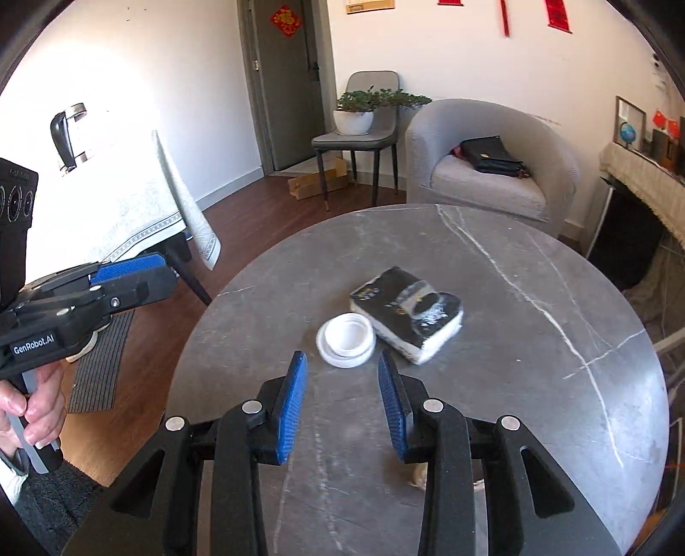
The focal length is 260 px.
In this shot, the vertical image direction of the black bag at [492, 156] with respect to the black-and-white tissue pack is up.
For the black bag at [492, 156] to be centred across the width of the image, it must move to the left.
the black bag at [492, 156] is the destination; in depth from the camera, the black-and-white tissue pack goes farther
